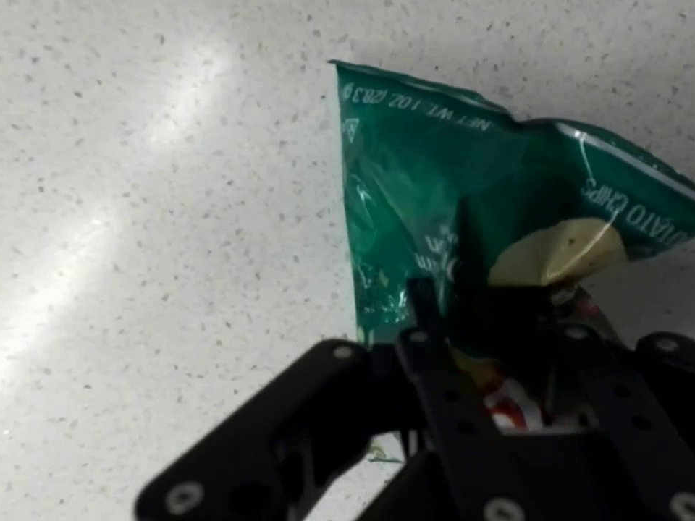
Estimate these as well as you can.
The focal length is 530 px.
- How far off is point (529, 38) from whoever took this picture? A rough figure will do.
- approximately 19 cm
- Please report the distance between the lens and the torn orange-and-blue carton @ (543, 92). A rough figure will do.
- I don't see a torn orange-and-blue carton.
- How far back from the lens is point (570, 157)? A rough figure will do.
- approximately 13 cm
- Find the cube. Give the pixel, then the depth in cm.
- I can't spot any cube.
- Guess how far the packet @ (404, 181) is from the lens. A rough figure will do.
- approximately 15 cm
